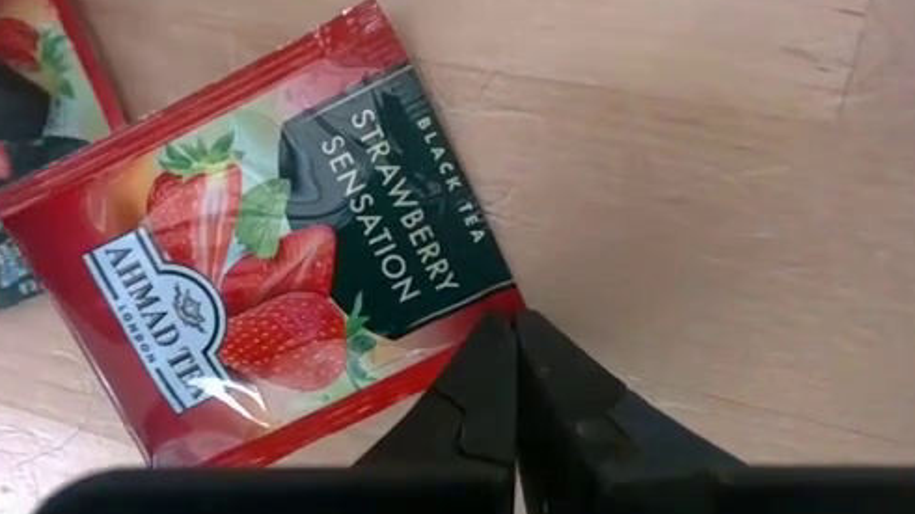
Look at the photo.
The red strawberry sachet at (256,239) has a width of 0.072 meters.
